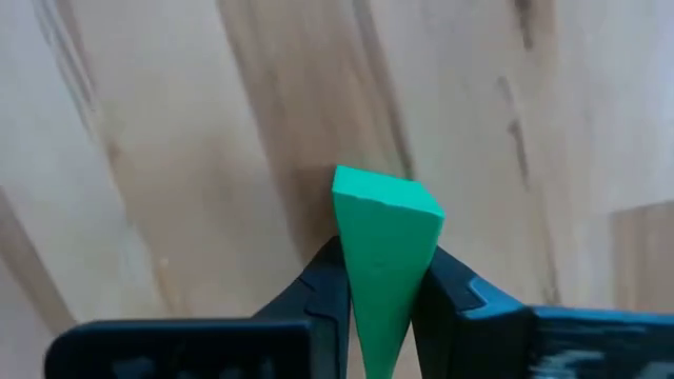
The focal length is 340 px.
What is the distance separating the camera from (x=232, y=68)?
9.9 cm

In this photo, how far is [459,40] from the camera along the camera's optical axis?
0.318ft

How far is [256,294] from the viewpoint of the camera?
0.119 metres

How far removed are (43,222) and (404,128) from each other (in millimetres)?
122

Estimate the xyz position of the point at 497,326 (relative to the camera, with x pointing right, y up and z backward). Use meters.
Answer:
(0.022, -0.019, -0.048)

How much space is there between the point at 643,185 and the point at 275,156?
0.118 meters

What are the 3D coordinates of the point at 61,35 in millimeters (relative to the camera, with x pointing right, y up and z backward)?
(-81, 44, -97)

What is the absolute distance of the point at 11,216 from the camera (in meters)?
0.112

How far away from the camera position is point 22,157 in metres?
0.106

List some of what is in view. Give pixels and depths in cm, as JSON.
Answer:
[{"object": "small green block", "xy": [384, 227], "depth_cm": 7.7}]

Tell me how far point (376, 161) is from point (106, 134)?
8.4cm

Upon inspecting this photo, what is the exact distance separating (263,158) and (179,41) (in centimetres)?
4.1

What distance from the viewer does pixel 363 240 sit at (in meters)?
0.078

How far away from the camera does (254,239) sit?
0.114 meters

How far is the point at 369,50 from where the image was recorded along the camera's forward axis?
98mm

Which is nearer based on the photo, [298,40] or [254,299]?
[298,40]

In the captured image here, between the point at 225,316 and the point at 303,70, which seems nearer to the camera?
the point at 303,70
